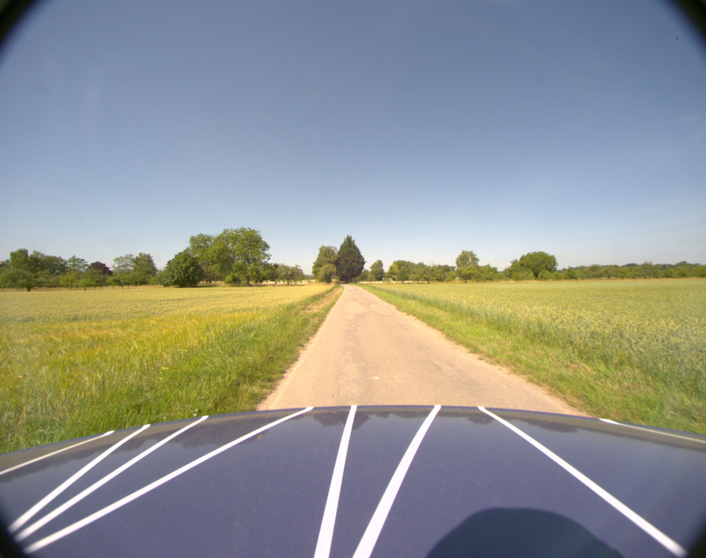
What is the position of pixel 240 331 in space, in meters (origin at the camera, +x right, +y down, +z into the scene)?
(-3.19, 1.38, 6.91)

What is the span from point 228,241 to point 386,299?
52.7 metres

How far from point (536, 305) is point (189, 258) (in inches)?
2390

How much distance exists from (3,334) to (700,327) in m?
21.5

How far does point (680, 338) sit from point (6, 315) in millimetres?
25711

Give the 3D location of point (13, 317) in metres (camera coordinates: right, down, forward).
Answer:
(-17.43, 1.83, 12.67)

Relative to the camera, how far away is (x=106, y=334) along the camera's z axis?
7.34 meters

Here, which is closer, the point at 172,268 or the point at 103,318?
the point at 103,318

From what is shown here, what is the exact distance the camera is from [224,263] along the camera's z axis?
6029 cm

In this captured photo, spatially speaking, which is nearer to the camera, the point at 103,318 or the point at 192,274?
the point at 103,318

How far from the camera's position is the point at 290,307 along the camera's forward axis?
12.6 m

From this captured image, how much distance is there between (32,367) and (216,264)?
2290 inches

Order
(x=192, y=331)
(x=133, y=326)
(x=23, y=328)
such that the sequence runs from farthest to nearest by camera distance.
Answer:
(x=23, y=328) > (x=133, y=326) > (x=192, y=331)

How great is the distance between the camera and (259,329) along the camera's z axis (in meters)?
8.03

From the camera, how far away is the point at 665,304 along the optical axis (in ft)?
38.0

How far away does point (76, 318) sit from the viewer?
12255mm

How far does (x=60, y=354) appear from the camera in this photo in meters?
5.95

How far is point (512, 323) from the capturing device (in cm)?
703

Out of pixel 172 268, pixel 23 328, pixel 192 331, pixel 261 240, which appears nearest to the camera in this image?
pixel 192 331

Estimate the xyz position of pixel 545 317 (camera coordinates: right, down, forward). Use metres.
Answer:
(5.23, 0.97, 6.78)

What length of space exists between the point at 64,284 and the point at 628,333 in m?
91.1

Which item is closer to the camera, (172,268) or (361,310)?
(361,310)

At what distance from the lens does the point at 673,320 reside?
6.67 metres
